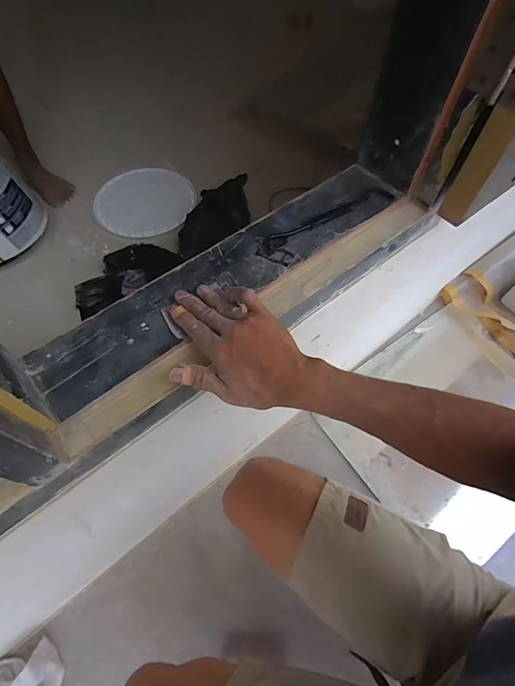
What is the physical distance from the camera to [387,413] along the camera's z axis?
0.326 m

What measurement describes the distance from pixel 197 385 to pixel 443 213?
0.404 meters

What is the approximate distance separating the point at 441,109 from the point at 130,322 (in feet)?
1.412

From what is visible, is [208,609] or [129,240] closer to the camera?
[208,609]

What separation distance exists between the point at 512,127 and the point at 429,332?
0.580 meters

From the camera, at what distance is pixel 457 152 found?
1.446ft

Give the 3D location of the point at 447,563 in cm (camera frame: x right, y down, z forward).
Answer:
(22.6, 26.2, 43.4)

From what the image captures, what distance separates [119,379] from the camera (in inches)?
14.83

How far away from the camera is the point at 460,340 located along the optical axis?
0.930 m

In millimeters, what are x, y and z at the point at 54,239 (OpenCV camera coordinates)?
(-587, -299, 1056)

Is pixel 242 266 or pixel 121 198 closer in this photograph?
pixel 242 266

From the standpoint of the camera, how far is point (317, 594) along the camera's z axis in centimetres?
44.7

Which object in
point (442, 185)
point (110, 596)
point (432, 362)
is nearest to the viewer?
point (442, 185)

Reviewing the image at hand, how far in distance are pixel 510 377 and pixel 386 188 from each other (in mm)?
684

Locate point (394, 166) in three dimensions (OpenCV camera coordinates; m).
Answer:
(0.190, -0.244, 0.506)

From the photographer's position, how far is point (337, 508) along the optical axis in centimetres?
45.9

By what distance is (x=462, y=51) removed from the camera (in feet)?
1.216

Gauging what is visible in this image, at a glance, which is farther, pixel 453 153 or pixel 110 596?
pixel 110 596

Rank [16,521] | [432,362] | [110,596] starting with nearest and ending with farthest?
[16,521] → [110,596] → [432,362]

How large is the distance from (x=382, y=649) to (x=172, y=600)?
0.397m

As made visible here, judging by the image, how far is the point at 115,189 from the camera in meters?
1.104

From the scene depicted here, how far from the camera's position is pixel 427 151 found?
45.8cm

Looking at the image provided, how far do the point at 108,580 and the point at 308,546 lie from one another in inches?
17.10
